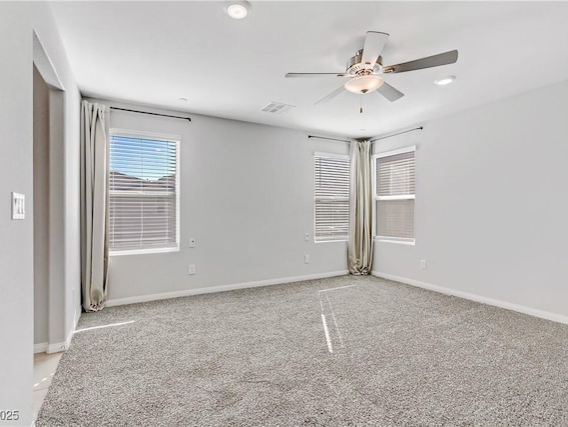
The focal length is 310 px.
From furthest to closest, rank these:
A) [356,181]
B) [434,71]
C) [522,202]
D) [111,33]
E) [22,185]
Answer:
[356,181]
[522,202]
[434,71]
[111,33]
[22,185]

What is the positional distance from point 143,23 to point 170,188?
7.36 ft

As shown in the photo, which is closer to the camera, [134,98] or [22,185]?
[22,185]

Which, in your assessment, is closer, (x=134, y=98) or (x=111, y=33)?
(x=111, y=33)

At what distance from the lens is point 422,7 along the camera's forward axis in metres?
2.04

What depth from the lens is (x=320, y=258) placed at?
534 centimetres

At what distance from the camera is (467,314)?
3488 millimetres

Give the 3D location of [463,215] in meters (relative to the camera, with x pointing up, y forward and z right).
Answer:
(-0.03, 4.16, 2.37)

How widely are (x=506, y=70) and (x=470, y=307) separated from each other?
2.57 m

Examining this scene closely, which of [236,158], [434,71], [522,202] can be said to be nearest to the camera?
[434,71]

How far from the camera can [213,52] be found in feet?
8.53

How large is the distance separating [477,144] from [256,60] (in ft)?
9.88

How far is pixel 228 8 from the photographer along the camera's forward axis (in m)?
2.03

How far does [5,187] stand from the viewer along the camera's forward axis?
1.27 meters

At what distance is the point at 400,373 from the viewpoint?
7.31ft

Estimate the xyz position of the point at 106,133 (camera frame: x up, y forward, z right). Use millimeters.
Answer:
(934, 3649, -2080)

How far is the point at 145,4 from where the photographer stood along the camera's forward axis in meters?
2.01

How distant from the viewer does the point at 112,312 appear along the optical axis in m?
3.51

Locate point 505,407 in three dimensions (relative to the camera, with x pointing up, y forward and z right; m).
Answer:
(-1.13, 1.84, 1.30)

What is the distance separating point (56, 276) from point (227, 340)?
150 centimetres

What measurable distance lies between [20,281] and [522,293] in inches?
178

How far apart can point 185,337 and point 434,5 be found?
3.20 m

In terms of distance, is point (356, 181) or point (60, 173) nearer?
point (60, 173)
